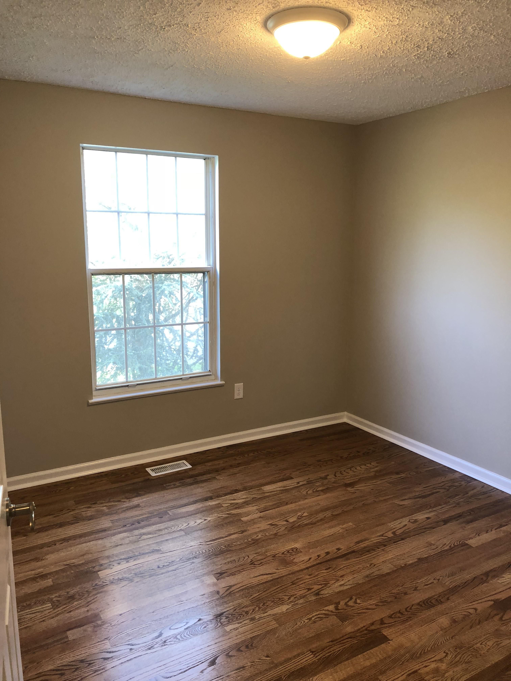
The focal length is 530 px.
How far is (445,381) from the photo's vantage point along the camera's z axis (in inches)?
144

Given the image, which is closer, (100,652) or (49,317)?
(100,652)

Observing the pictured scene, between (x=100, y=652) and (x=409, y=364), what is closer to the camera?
(x=100, y=652)

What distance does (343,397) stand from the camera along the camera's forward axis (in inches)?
180

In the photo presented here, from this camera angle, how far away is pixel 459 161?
11.2ft

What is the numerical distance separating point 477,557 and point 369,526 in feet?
1.81

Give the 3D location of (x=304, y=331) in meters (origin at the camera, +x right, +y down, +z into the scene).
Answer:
(0.39, -0.07, 4.24)

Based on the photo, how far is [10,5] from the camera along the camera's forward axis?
198 cm

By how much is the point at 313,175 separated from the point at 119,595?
3.14 m

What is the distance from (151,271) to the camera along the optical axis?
11.7 feet

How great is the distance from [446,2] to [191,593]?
2603 mm

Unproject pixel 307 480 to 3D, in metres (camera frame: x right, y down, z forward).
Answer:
(0.34, 0.91, 3.46)

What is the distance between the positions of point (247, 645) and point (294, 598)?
0.33 m

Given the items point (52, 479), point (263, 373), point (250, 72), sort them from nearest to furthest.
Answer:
point (250, 72)
point (52, 479)
point (263, 373)

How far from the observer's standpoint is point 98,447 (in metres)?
3.54

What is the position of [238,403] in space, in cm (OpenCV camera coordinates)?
(-13, 48, 404)

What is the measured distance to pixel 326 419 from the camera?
14.8ft

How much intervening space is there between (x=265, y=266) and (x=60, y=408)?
68.5 inches

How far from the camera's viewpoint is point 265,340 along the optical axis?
160 inches

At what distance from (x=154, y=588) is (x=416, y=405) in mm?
2323

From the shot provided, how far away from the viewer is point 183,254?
3727 millimetres

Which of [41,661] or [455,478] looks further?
[455,478]

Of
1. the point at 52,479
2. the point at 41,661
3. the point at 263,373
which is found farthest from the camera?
the point at 263,373
